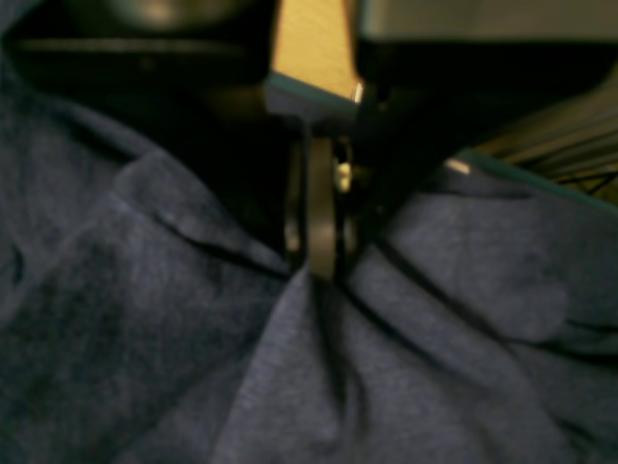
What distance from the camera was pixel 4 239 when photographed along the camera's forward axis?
0.11m

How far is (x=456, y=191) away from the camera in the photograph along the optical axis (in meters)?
0.16

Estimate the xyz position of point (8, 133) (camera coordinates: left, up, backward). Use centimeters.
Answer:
(9.5, 3.1, -11.1)

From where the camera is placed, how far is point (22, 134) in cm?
11.2

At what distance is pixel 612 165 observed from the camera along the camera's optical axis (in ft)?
1.08

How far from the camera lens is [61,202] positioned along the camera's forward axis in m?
0.11

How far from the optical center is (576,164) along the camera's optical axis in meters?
0.34

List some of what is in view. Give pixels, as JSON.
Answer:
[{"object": "fabric", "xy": [311, 360]}]

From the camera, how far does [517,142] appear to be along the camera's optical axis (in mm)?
372

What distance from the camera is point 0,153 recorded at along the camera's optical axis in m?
0.11

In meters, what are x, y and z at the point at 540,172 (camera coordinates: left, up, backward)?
(-0.247, 0.064, -0.372)
